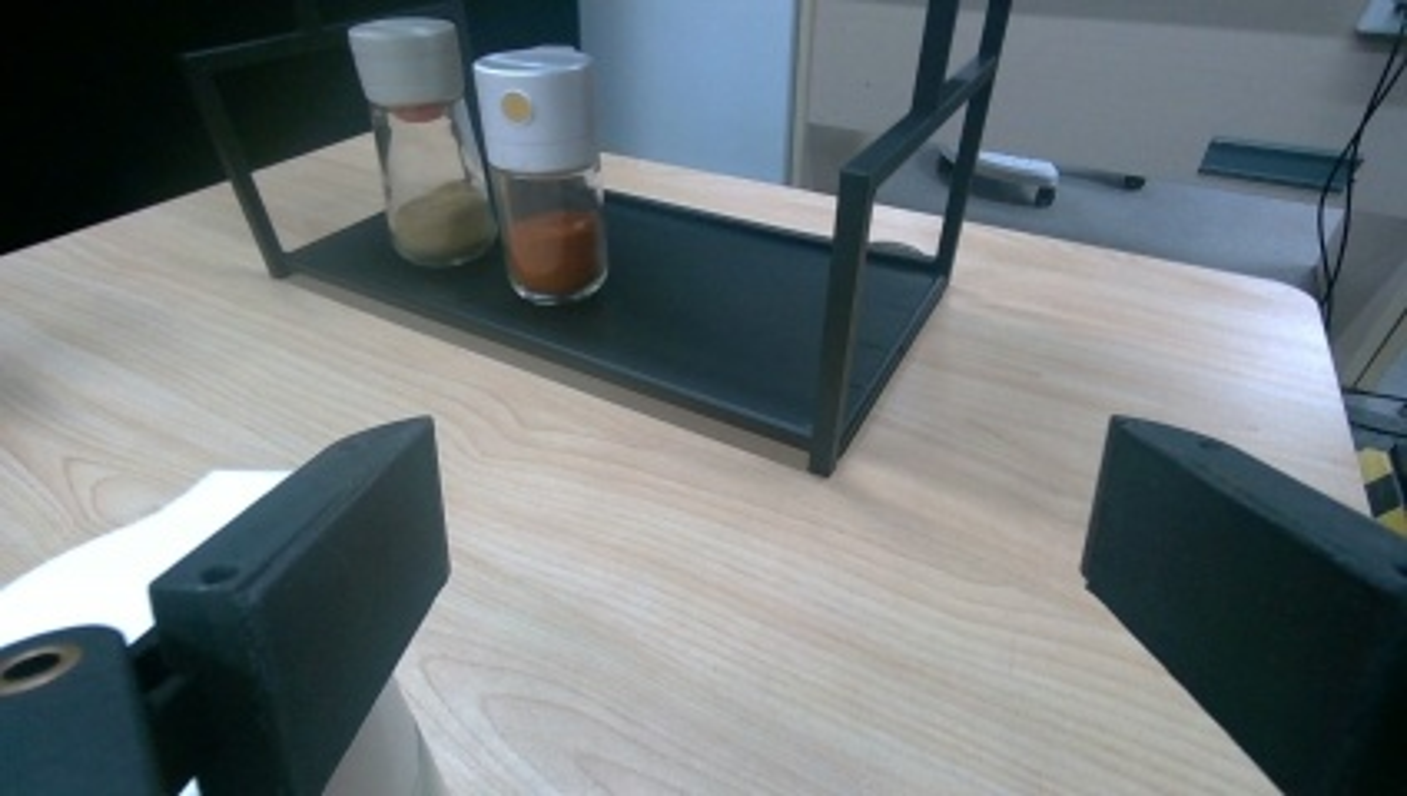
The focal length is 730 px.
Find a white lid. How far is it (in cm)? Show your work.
Location: (406, 58)
Edge pixels: (356, 61), (459, 61)
Size in the image = 459 - 356 = 103 px
True size: about 5.4 cm
Distance from the camera = focal length * true size / size in the image = 730 * 5.4 / 103 = 38.3 cm
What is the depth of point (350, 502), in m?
0.071
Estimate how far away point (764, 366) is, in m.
0.359
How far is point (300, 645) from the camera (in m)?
0.063
